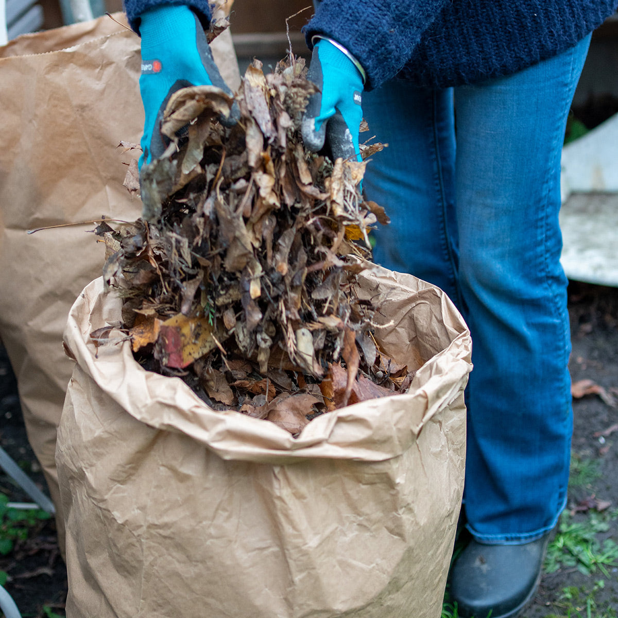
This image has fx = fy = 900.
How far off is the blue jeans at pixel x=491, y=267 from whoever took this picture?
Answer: The distance from the camera to the blue jeans at pixel x=491, y=267 is 119.7 cm.
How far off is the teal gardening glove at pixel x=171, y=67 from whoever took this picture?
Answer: The distance from the camera to the teal gardening glove at pixel x=171, y=67 is 98.6 cm.
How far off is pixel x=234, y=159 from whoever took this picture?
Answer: The distance from the camera to pixel x=234, y=159 is 95.1 cm.
